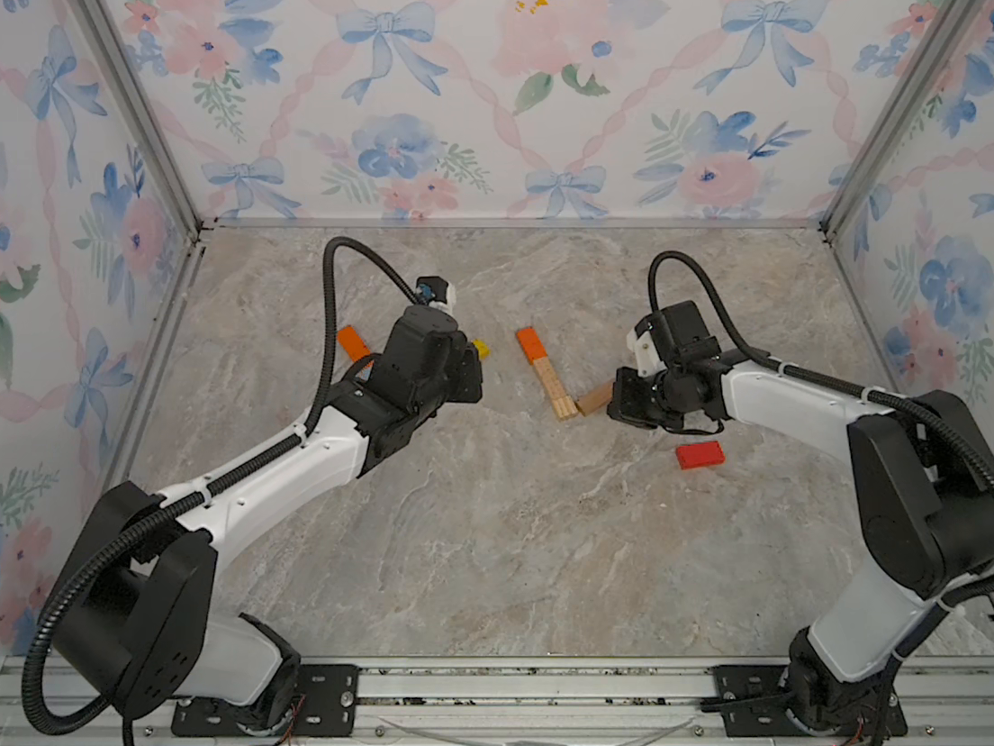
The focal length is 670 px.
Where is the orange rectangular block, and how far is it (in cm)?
(534, 348), 105.9 cm
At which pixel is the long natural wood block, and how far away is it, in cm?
(557, 393), 100.3 cm
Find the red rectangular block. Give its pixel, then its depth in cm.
(701, 454), 94.9 cm
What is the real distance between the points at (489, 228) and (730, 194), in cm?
44.4
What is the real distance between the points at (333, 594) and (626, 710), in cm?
36.8
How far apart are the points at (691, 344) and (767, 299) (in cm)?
43.3
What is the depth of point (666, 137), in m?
1.14
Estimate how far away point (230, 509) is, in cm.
47.6
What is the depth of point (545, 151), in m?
1.16
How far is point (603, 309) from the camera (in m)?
1.11
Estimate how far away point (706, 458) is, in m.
0.94
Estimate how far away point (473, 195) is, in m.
1.23
